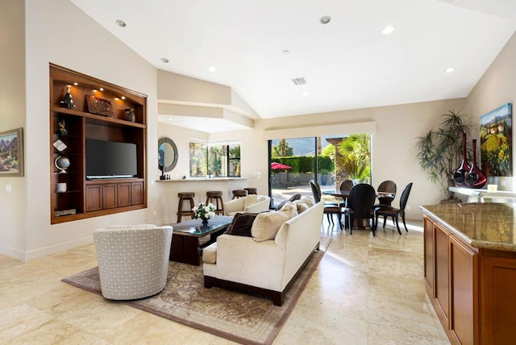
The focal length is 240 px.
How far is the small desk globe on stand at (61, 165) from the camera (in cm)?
423.4
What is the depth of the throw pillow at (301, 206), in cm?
332.5
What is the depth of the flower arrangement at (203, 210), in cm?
371.6
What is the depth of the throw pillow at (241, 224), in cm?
260.2
